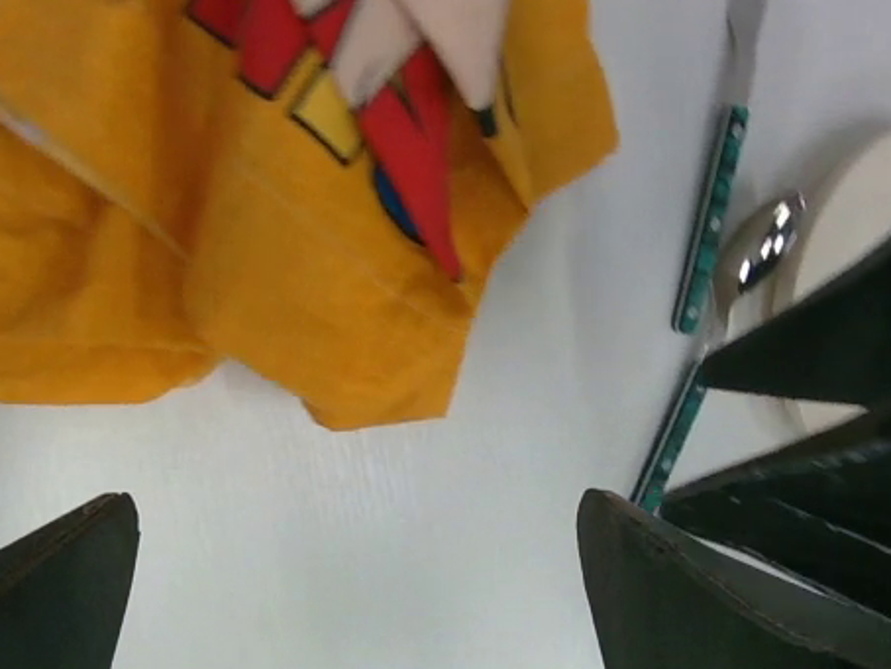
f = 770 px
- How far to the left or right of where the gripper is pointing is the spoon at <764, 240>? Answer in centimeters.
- Right by 21.3 centimeters
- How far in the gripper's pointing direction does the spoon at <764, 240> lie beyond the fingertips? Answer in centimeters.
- 24.5 centimeters
